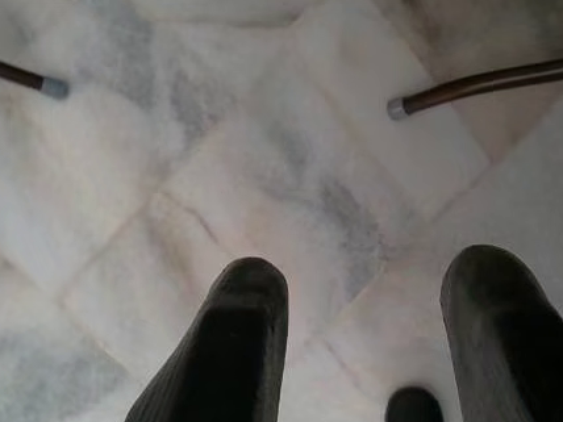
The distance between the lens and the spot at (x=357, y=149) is 671 millimetres.
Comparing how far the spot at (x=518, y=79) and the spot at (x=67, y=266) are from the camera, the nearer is the spot at (x=518, y=79).
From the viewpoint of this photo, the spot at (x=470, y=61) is 665 millimetres away.
